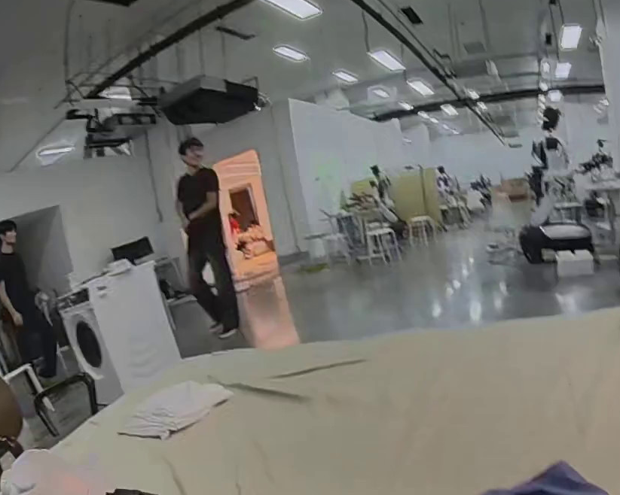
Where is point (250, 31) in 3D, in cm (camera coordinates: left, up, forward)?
(142.5, 413.8, 789.0)

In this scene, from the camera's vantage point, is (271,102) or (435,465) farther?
(271,102)

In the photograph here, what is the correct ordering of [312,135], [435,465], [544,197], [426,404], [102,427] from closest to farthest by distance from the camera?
[435,465]
[426,404]
[102,427]
[544,197]
[312,135]

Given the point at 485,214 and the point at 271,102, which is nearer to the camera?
the point at 485,214

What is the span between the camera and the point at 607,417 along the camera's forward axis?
0.492 metres

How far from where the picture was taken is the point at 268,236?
8.115 metres

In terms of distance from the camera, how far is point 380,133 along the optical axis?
8.119 meters

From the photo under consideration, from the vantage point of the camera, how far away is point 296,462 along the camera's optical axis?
65.0 cm

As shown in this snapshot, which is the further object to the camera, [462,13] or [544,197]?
[462,13]

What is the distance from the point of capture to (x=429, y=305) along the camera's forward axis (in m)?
3.233

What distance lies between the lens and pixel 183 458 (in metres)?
0.781

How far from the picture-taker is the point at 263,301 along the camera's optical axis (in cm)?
530.0

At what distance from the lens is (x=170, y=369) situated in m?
1.521

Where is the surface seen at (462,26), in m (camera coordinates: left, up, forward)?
(-2.487, 4.480, 7.561)

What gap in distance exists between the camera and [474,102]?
739.1 centimetres

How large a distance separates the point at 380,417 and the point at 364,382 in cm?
17.0

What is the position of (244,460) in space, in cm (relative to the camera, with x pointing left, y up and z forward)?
(13.6, -35.8, 70.1)

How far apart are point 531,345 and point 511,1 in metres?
8.511

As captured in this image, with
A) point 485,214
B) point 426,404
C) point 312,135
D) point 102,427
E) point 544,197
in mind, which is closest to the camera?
point 426,404

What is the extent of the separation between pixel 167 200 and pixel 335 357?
777.7cm

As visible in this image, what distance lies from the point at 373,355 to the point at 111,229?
7.567 metres

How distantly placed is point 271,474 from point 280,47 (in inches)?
333.94

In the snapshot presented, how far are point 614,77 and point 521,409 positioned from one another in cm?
609.8
